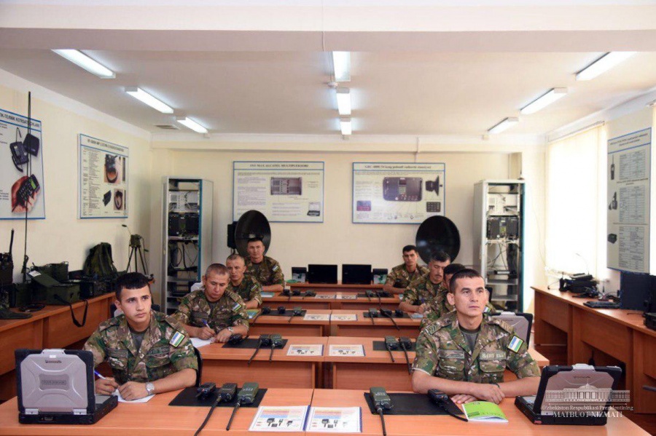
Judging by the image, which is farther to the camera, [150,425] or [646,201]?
[646,201]

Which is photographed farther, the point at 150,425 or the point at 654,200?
the point at 654,200

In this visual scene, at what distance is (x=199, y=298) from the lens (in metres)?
3.91

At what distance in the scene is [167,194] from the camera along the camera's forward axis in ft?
22.6

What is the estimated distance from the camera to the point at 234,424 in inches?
77.1

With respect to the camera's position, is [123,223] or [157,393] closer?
[157,393]

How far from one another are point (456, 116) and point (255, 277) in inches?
136

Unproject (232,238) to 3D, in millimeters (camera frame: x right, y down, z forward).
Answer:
(-1547, 329, 7301)

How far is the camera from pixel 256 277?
19.9 ft

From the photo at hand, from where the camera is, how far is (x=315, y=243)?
7.71m

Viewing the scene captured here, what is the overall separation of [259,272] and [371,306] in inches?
66.2

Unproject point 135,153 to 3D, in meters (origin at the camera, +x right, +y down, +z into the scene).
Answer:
(-2.95, -0.98, 6.94)

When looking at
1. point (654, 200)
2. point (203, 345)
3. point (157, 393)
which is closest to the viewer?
point (157, 393)

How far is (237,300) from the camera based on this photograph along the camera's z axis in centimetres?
385

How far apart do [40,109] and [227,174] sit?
3294 millimetres

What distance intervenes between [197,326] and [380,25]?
2742 mm

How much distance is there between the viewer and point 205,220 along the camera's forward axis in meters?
7.27

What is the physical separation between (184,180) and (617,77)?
5789mm

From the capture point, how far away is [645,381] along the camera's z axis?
3.78 metres

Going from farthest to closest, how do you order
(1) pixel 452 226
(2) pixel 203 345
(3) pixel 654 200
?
(1) pixel 452 226 → (3) pixel 654 200 → (2) pixel 203 345

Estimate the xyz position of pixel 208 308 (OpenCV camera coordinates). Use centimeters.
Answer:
(-102, 78, 387)

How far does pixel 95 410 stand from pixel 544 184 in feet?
23.4

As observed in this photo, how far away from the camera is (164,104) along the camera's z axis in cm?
550
